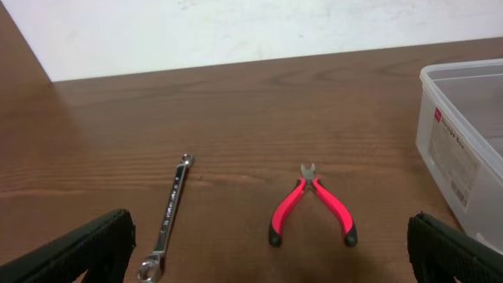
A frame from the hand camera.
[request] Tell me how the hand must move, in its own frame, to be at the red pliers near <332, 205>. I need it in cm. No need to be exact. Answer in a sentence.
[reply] The TCP reaches the red pliers near <332, 205> after a tool-frame translation of 6 cm to the right, 12 cm down and 15 cm forward.
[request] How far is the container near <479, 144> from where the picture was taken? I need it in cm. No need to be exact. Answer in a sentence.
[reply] The container near <479, 144> has a depth from the camera of 21 cm.
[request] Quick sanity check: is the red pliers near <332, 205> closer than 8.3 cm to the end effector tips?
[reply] No.
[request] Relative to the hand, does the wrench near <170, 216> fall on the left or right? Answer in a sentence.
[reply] With the gripper as reference, the wrench near <170, 216> sits to the left.
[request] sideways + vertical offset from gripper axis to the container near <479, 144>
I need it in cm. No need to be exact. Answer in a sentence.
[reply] The in-plane displacement from the gripper axis to the container near <479, 144> amounts to 15 cm to the right and 3 cm down.
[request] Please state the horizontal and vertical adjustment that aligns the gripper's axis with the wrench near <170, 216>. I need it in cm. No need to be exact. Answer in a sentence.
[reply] The sideways and vertical offset from the gripper's axis to the wrench near <170, 216> is 11 cm to the left and 14 cm down.
